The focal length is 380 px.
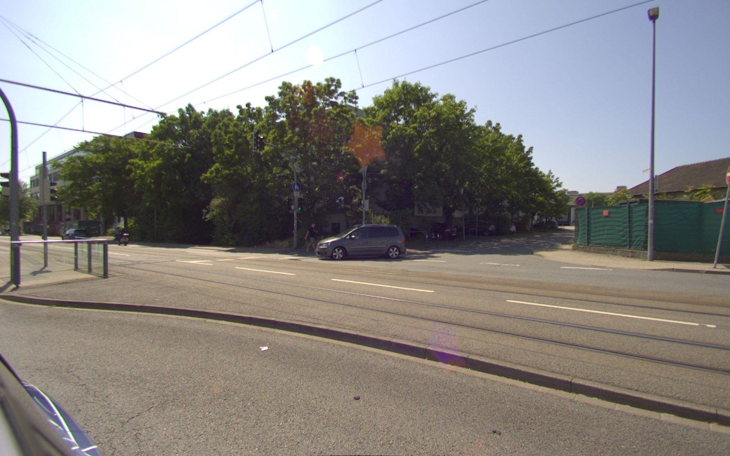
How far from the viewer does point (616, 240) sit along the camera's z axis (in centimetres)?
1674

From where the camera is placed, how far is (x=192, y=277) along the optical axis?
1075 cm

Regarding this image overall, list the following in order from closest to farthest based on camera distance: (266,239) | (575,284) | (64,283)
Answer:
(575,284) → (64,283) → (266,239)

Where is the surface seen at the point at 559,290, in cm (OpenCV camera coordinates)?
(439, 136, 833)

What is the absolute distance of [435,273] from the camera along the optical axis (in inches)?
501

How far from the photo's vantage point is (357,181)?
28.6 m

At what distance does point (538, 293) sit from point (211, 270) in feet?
32.0

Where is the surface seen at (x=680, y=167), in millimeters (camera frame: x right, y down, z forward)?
(34271, -6139, 40515)

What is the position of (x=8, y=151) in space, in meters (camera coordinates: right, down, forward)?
(-10.04, -2.10, 10.86)

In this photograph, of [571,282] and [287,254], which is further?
[287,254]

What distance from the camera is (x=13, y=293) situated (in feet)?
28.5

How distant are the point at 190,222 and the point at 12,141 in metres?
25.5

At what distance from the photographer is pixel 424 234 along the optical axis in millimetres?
28059

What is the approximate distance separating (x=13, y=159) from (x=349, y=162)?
52.2 ft

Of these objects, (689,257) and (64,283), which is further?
(689,257)

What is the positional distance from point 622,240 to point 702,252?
2.70 metres

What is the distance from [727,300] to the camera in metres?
7.12

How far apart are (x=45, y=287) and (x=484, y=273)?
501 inches

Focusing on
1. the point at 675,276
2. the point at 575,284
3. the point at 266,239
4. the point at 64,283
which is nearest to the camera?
the point at 575,284

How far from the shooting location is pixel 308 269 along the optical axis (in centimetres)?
1278

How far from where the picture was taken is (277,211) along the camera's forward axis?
26421 mm

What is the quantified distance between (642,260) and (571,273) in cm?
527

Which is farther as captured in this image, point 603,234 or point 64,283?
point 603,234
